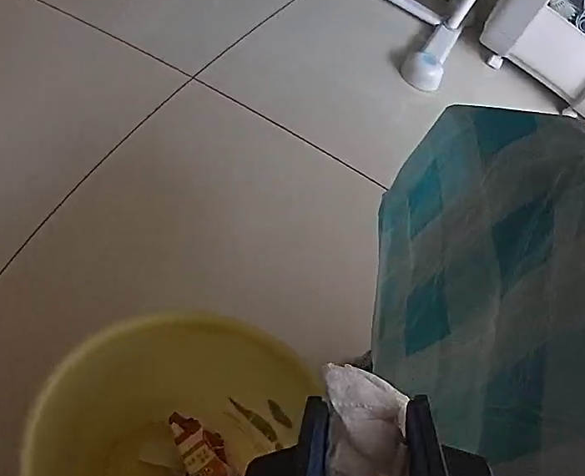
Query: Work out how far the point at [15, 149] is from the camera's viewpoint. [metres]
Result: 0.647 metres
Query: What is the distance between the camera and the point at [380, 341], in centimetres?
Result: 44.5 centimetres
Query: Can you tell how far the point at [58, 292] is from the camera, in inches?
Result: 22.1 inches
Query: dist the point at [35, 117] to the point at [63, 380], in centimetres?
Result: 54.0 centimetres
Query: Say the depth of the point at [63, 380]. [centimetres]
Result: 28.4 centimetres
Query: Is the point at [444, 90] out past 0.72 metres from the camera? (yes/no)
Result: yes
